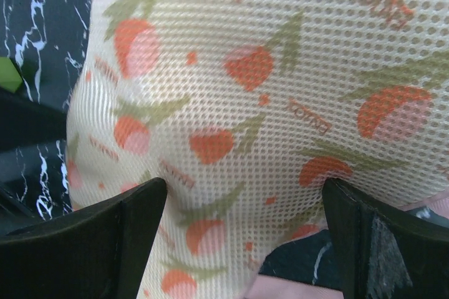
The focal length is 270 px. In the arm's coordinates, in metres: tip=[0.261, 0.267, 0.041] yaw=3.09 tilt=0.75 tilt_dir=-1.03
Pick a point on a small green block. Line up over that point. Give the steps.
Small green block: pixel (7, 78)
Where the gripper would land: (243, 183)
Gap right in the picture ≈ -0.247 m
Gap up in the picture ≈ 0.054 m
Picture right, in the arm's axes = (cos(yaw), sin(yaw)) = (cos(3.09), sin(3.09)) = (-0.999, 0.052)
Picture up, in the arm's axes = (-sin(yaw), cos(yaw)) = (-0.052, -0.999)
Move = gap right × picture right + gap up × picture up = -0.247 × (-0.999, 0.052) + 0.054 × (-0.052, -0.999) = (0.244, -0.067) m
Goal = tip + move = (0.261, 0.267) + (0.244, -0.067) = (0.505, 0.200) m
Distance to move = √(0.244² + (-0.067)²) = 0.253 m
Lined up already (within 0.02 m)? 0.253 ≥ 0.02, so no
